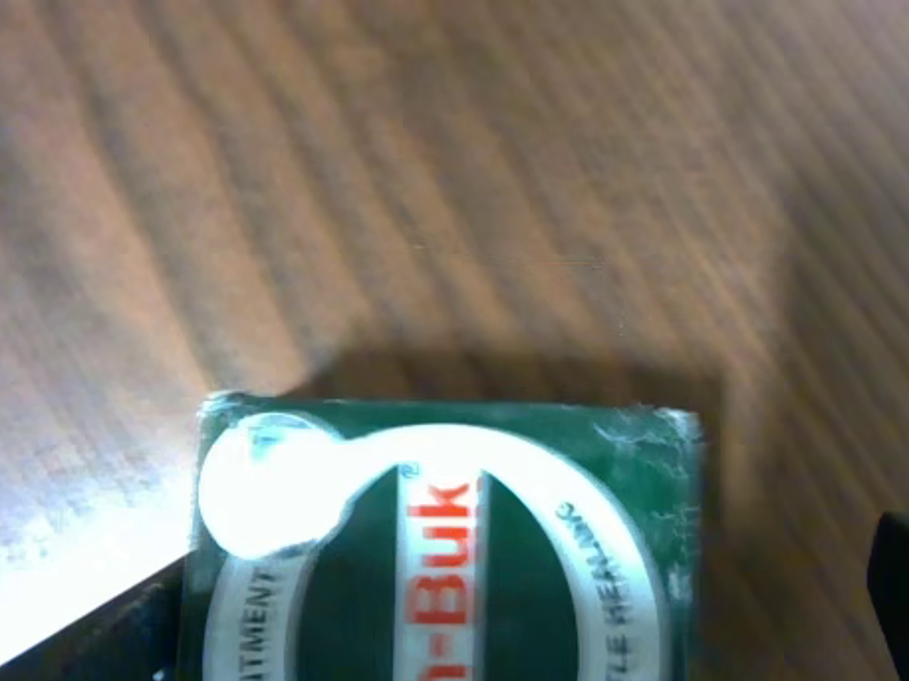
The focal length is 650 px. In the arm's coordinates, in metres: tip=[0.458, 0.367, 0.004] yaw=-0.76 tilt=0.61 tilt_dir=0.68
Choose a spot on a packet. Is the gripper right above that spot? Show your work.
Packet: at (443, 556)
Going straight down, the gripper lands at: (522, 591)
Error right in the picture ≈ -0.011 m
Error up in the picture ≈ 0.007 m
Picture right, in the arm's axes = (cos(yaw), sin(yaw)) = (cos(-0.76), sin(-0.76)) = (0.725, -0.689)
Picture up, in the arm's axes = (-sin(yaw), cos(yaw)) = (0.689, 0.725)
Move = error right × picture right + error up × picture up = -0.011 × (0.725, -0.689) + 0.007 × (0.689, 0.725) = (-0.003, 0.013) m
Target = tip + move = (0.458, 0.367) + (-0.003, 0.013) = (0.455, 0.380) m
Length of the move = √((-0.003)² + 0.013²) = 0.013 m
Lined up (within 0.02 m)? 0.013 < 0.02, so yes
